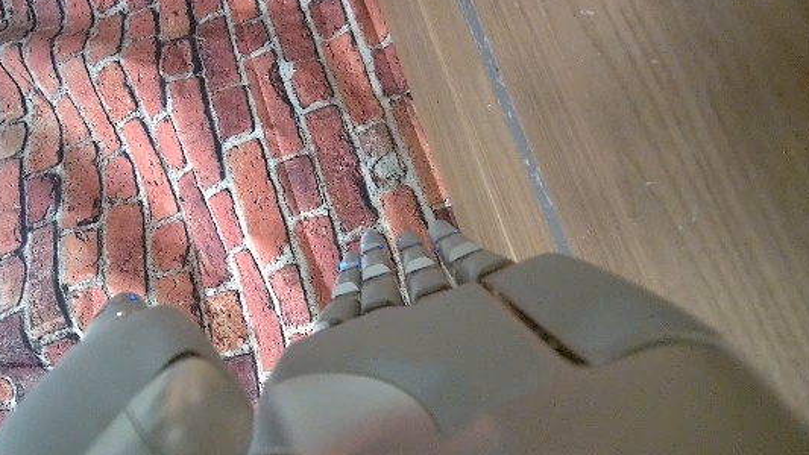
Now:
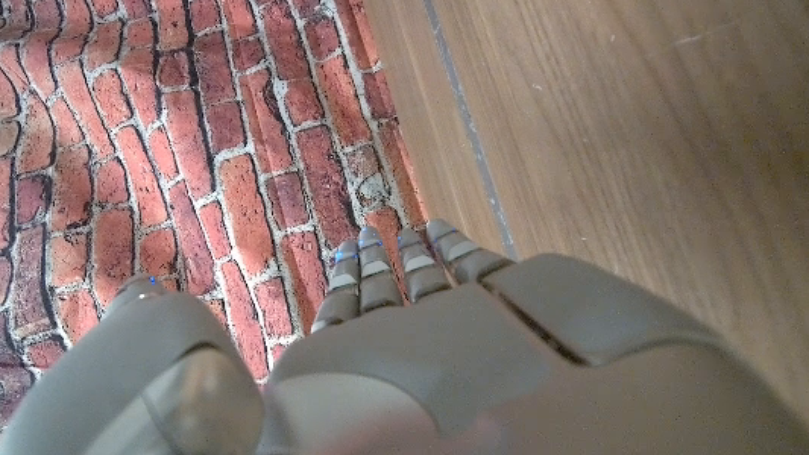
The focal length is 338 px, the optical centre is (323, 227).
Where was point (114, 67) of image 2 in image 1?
[117, 59]
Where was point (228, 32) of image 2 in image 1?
[230, 17]
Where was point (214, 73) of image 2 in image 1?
[218, 59]
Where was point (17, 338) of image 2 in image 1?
[34, 338]
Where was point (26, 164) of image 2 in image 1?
[34, 164]
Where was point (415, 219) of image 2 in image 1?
[433, 197]
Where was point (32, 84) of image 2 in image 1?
[37, 83]
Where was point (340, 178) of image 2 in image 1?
[353, 158]
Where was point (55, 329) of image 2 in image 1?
[70, 328]
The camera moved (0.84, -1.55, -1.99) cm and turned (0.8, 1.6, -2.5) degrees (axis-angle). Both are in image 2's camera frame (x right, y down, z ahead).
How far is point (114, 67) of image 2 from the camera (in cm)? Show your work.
Same point in image 1: (117, 59)
Lens distortion: small, but non-square pixels can throw off triangulation
Depth by eye ≈ 63.0 cm
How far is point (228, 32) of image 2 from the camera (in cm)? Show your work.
Same point in image 1: (230, 17)
Lens distortion: small, but non-square pixels can throw off triangulation
Depth by eye ≈ 67.3 cm
